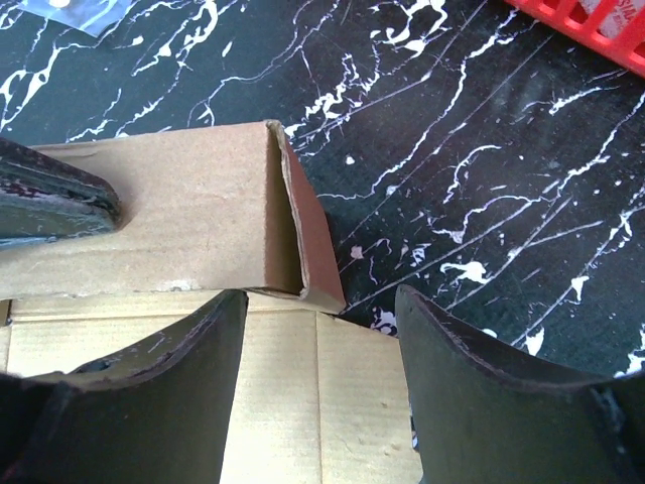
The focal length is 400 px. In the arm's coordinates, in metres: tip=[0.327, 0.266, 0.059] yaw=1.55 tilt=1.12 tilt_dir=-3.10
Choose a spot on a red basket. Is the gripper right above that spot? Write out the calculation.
Red basket: pixel (565, 15)
Where the gripper would land: (321, 297)
Error right in the picture ≈ 0.111 m
Error up in the picture ≈ 0.127 m
Picture right, in the arm's axes = (cos(yaw), sin(yaw)) = (cos(1.55), sin(1.55)) = (0.021, 1.000)
Picture up, in the arm's axes = (-sin(yaw), cos(yaw)) = (-1.000, 0.021)
Move = error right × picture right + error up × picture up = 0.111 × (0.021, 1.000) + 0.127 × (-1.000, 0.021) = (-0.125, 0.114) m
Target = tip + move = (0.327, 0.266) + (-0.125, 0.114) = (0.202, 0.380) m
Distance to move = √((-0.125)² + 0.114²) = 0.169 m
Lined up (within 0.02 m)? 0.169 ≥ 0.02, so no
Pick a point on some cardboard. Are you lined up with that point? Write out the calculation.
Cardboard: pixel (225, 212)
Where the gripper would land: (321, 297)
Error right in the picture ≈ -0.020 m
Error up in the picture ≈ 0.020 m
Picture right, in the arm's axes = (cos(yaw), sin(yaw)) = (cos(1.55), sin(1.55)) = (0.021, 1.000)
Picture up, in the arm's axes = (-sin(yaw), cos(yaw)) = (-1.000, 0.021)
Move = error right × picture right + error up × picture up = -0.020 × (0.021, 1.000) + 0.020 × (-1.000, 0.021) = (-0.020, -0.020) m
Target = tip + move = (0.327, 0.266) + (-0.020, -0.020) = (0.307, 0.246) m
Distance to move = √((-0.020)² + (-0.020)²) = 0.028 m
Lined up (within 0.02 m)? 0.028 ≥ 0.02, so no
